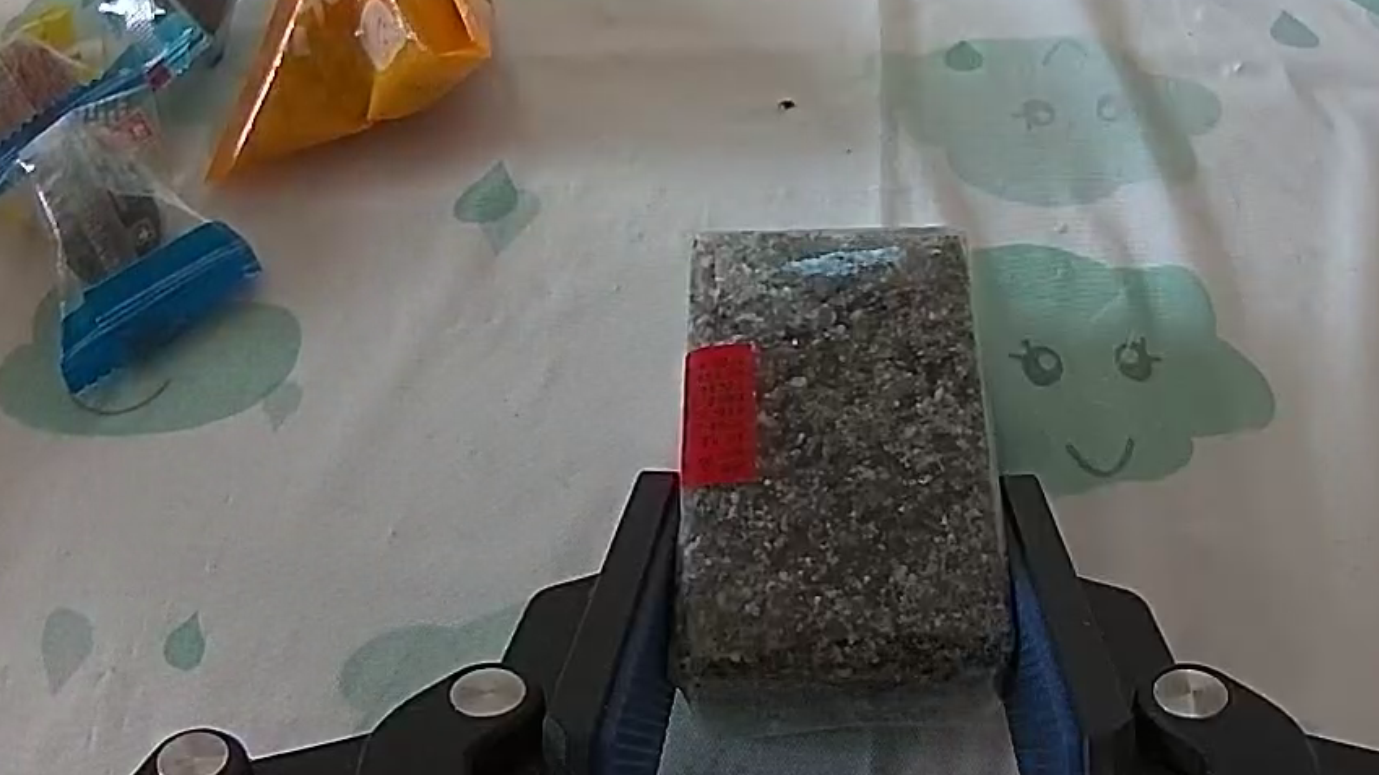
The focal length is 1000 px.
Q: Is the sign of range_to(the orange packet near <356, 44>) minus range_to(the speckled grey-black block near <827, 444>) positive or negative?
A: positive
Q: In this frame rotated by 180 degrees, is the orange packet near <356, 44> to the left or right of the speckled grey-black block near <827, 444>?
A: right
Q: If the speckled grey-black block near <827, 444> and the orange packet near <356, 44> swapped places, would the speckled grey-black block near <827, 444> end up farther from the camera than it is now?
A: yes
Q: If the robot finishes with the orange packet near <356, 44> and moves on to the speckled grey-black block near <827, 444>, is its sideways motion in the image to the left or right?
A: right
